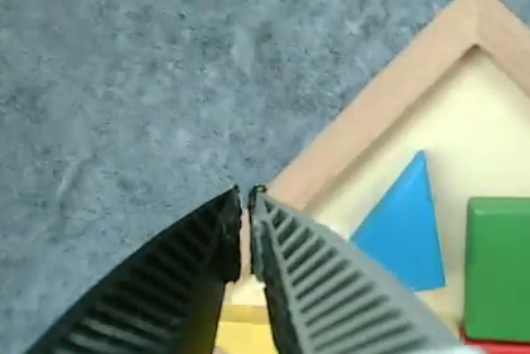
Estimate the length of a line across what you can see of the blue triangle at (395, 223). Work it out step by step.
Real span ≈ 2.0 cm
Opposite edges: (355, 230), (435, 218)
Span in pixels = √((435 - 355)² + (230 - 218)²) = 81 px
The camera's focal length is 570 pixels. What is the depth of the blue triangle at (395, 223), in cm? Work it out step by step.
Distance = focal length × real span / span in pixels = 570 × 2.0 / 81 = 14.1 cm
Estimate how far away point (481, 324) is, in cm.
14.0
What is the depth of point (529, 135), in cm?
13.6
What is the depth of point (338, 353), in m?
0.081
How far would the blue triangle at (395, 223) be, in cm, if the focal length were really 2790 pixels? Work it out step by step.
Distance = focal length × real span / span in pixels = 2790 × 2.0 / 81 = 68.9 cm
